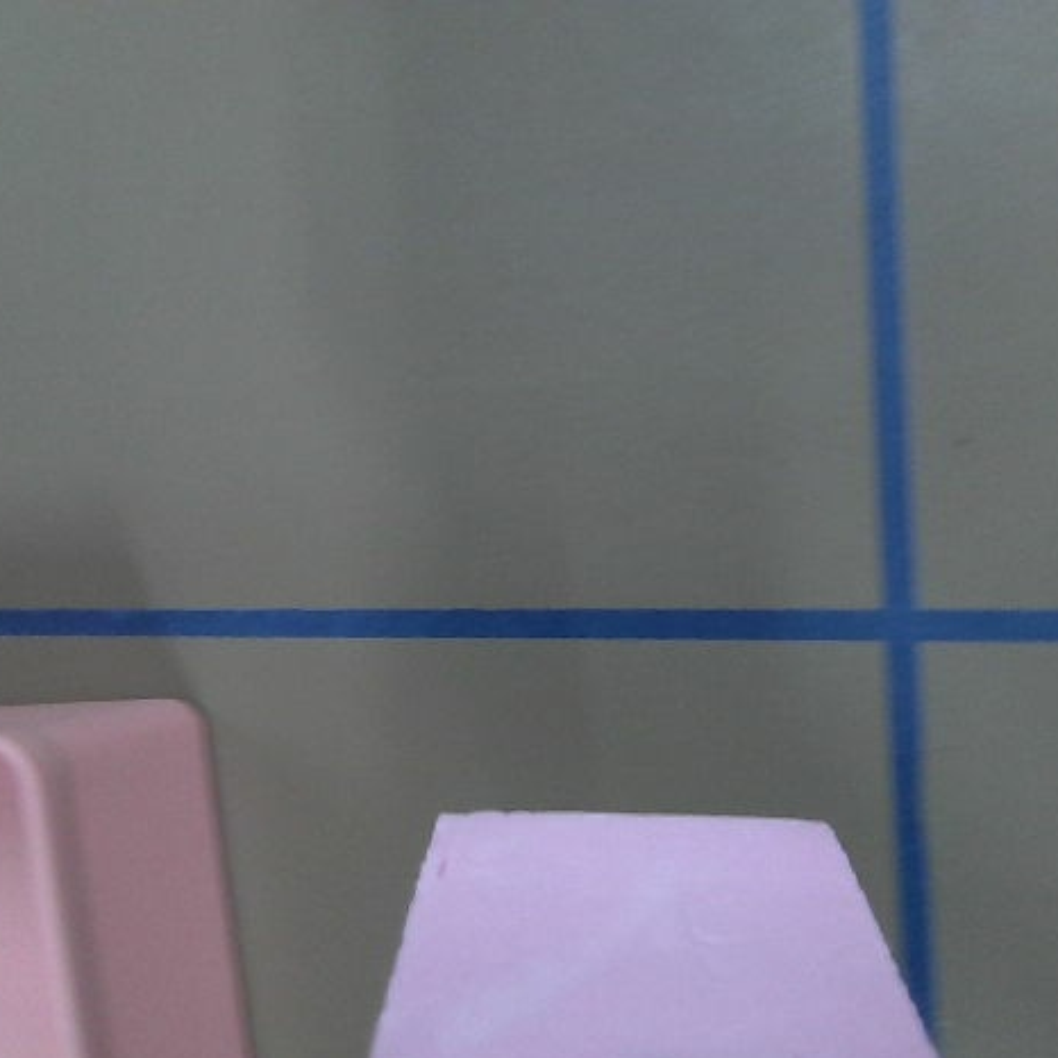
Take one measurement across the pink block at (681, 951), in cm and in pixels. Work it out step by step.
Real size ~ 6.5 cm
Edge pixels: (400, 951), (886, 951)
Size in pixels = 886 - 400 = 486 px
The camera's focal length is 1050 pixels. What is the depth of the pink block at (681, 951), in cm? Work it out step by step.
Depth = focal length * real size / size in pixels = 1050 * 6.5 / 486 = 14.0 cm
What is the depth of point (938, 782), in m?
0.328
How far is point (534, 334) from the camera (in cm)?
34.6
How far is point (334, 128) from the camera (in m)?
0.356
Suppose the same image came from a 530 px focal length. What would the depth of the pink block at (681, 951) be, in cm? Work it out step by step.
Depth = focal length * real size / size in pixels = 530 * 6.5 / 486 = 7.1 cm
